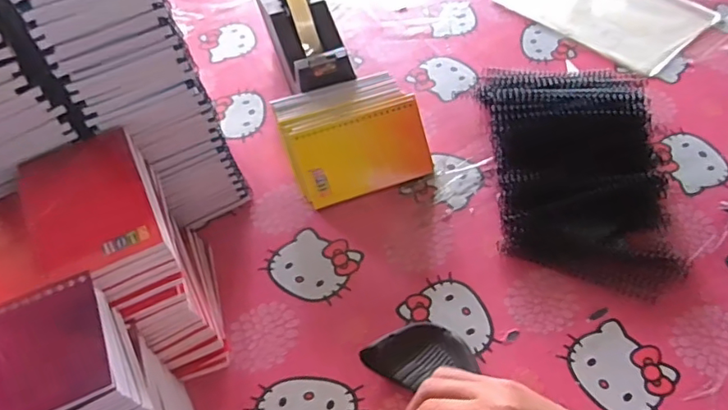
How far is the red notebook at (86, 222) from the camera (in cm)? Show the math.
Edges: (59, 149), (112, 294)
Physical size: about 11.2 cm
Apparent size = sqrt((112 - 59)^2 + (294 - 149)^2) = 154 px
Focal length: about 540 px
Distance from the camera = focal length * physical size / apparent size = 540 * 11.2 / 154 = 39.3 cm
